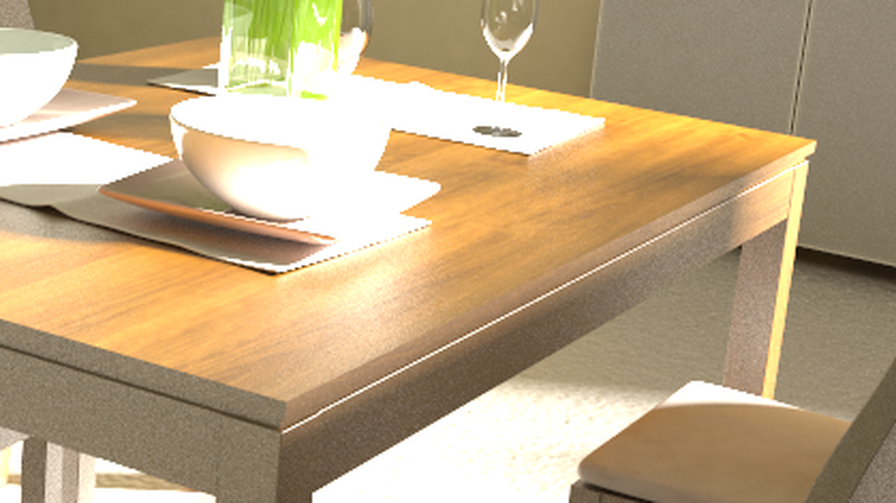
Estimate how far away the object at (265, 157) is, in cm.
201.8
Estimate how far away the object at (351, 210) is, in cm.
202.8
